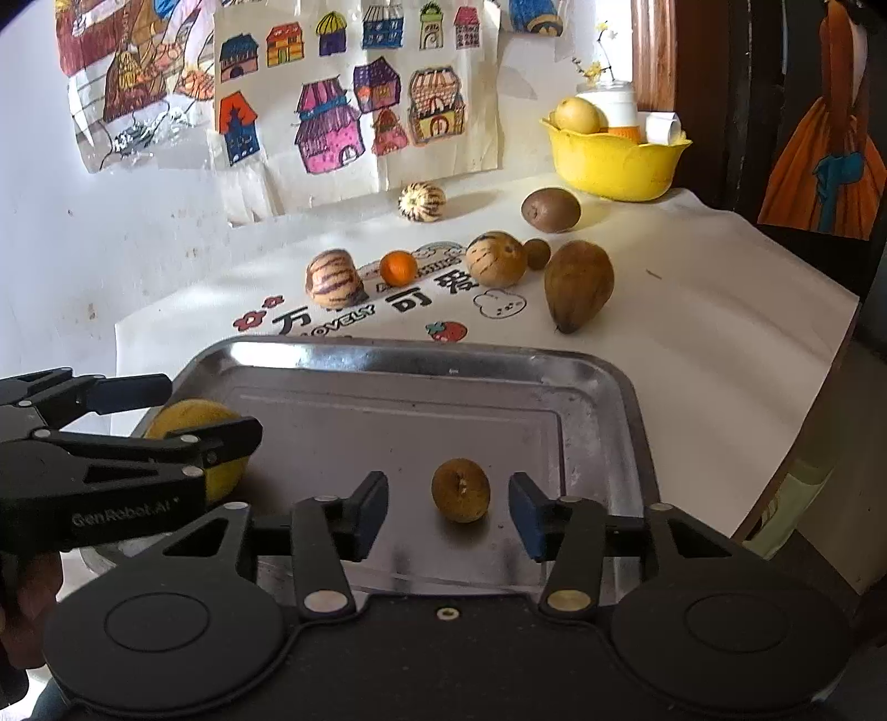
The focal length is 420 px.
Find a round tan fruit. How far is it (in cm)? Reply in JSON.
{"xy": [495, 259], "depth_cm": 31.4}
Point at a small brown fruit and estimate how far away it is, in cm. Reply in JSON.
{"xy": [460, 490], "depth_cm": 17.4}
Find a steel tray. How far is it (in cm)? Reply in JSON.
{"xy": [388, 361], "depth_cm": 27.1}
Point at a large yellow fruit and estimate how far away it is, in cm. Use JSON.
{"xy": [222, 477], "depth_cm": 17.8}
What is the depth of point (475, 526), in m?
0.19
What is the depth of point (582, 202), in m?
0.48
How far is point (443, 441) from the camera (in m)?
0.23
